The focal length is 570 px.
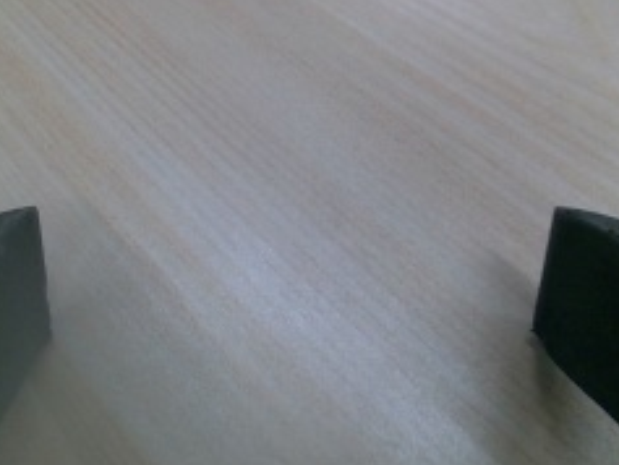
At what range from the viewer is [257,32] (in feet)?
0.43

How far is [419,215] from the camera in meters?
0.12

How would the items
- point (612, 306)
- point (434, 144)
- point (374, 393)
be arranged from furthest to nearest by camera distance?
point (434, 144) > point (374, 393) > point (612, 306)

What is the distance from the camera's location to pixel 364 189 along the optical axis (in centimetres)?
11.6

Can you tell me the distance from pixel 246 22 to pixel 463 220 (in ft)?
0.22

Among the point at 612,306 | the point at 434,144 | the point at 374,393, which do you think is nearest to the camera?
the point at 612,306

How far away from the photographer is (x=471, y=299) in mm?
109

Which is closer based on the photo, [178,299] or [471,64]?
[178,299]

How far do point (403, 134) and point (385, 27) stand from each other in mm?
31

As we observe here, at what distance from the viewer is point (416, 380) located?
0.10m

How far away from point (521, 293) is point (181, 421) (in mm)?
65

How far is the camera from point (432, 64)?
5.21 inches

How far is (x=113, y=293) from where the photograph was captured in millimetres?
101

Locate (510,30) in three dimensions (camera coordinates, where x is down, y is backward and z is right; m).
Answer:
(-0.049, -0.139, 0.048)

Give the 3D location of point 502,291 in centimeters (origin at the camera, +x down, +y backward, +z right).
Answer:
(1.1, -11.0, 3.5)

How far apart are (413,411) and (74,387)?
0.188 ft

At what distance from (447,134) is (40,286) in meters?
0.09

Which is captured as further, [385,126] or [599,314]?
[385,126]

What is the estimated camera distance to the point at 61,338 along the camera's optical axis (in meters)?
0.10

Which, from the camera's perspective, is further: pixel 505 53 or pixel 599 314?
pixel 505 53

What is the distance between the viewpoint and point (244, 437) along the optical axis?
0.09 meters

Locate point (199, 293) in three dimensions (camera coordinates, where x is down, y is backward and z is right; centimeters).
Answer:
(1.1, -10.3, -2.0)

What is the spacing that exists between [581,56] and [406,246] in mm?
68
